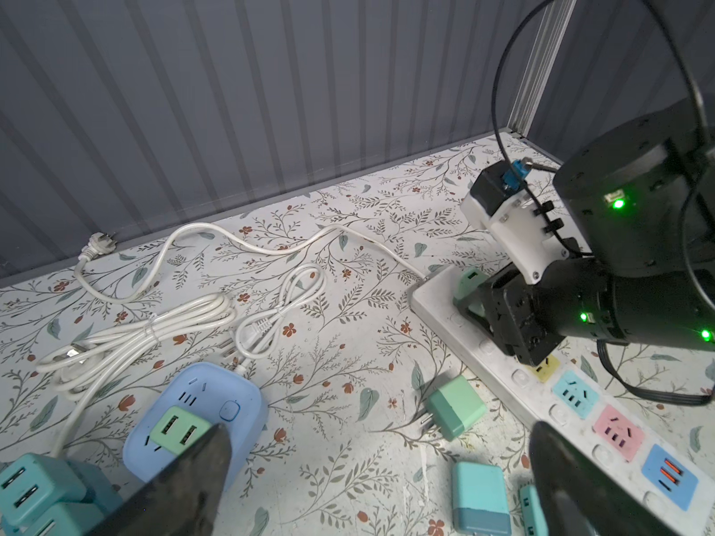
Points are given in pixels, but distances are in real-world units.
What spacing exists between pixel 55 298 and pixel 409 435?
0.472 meters

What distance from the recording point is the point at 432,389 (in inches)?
12.68

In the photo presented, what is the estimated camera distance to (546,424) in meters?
0.086

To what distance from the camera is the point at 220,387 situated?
305mm

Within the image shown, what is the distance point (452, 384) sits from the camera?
0.298 m

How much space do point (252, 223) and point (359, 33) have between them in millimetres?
322

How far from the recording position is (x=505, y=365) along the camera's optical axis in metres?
0.303

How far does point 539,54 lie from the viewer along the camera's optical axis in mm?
625

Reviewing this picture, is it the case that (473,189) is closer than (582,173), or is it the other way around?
(582,173)

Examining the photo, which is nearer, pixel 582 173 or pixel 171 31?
pixel 582 173

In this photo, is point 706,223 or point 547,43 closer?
point 706,223

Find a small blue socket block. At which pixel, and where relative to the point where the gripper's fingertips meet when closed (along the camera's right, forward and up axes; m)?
(209, 399), offset (-0.146, 0.204, -0.066)

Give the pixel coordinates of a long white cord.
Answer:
(234,240)

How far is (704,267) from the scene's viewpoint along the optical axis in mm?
130

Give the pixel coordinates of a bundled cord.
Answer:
(135,334)

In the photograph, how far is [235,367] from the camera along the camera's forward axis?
0.350m

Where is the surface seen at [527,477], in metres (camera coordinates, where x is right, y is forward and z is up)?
(0.159, 0.269, -0.182)

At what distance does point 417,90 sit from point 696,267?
1.768ft

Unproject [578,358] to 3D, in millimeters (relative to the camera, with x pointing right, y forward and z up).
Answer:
(260, 335, -99)

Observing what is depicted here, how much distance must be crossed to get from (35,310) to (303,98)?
1.468ft
